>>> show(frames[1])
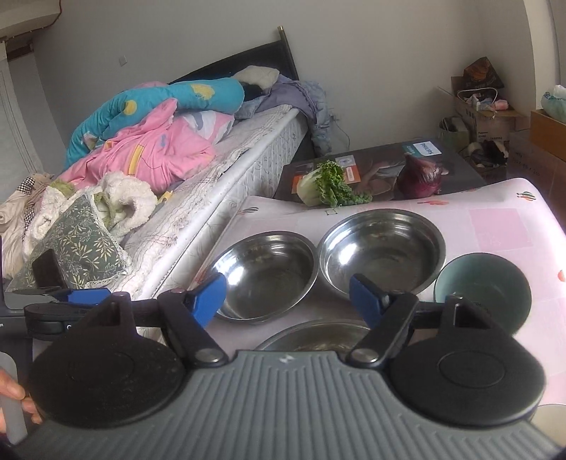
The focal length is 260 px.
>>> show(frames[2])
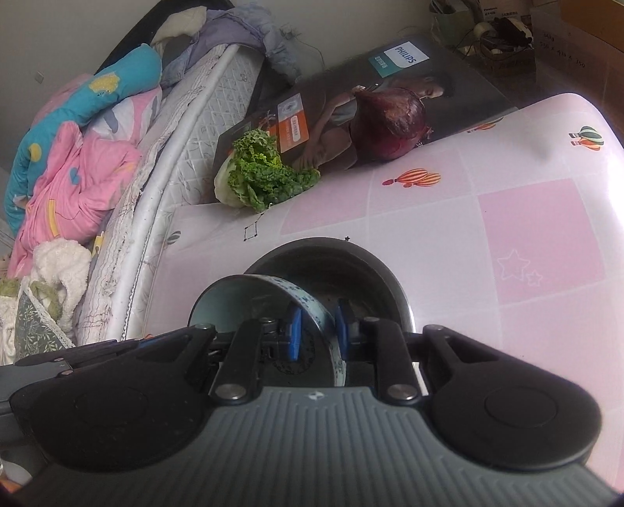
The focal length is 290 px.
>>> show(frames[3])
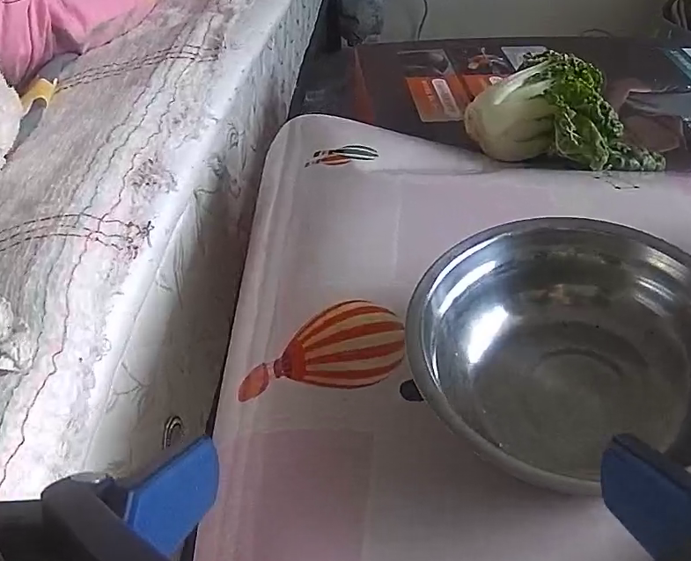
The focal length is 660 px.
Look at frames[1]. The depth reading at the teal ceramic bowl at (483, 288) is 227 millimeters.
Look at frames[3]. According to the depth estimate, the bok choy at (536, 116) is 514 millimeters from the camera.
